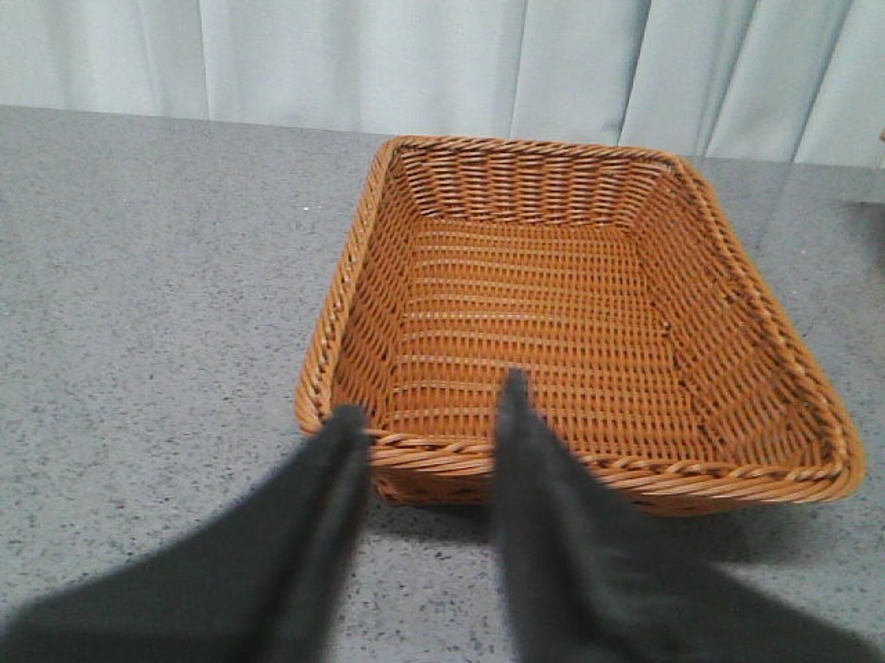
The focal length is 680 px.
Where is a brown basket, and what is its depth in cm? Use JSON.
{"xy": [581, 318], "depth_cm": 44.3}
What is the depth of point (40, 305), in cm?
43.9
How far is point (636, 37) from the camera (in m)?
0.653
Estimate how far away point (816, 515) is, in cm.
33.7
